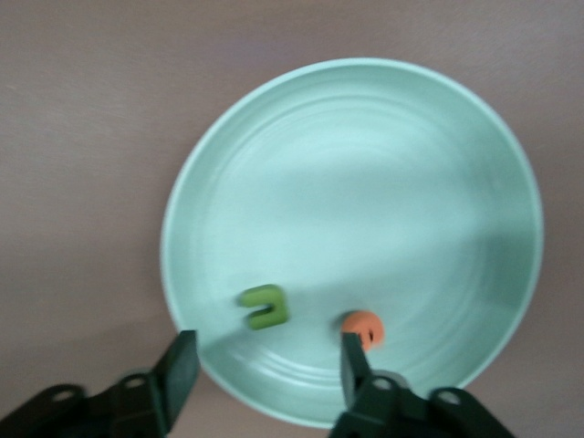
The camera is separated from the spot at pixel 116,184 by 19 cm.
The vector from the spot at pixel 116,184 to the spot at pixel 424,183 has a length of 17 cm.
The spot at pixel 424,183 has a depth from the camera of 20 cm.
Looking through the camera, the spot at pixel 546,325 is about 23 cm away.
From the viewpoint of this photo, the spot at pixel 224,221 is 19 cm away.
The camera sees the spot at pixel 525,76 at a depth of 20 cm.
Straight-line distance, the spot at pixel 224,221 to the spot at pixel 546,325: 22 cm.
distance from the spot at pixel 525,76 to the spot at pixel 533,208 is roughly 8 cm
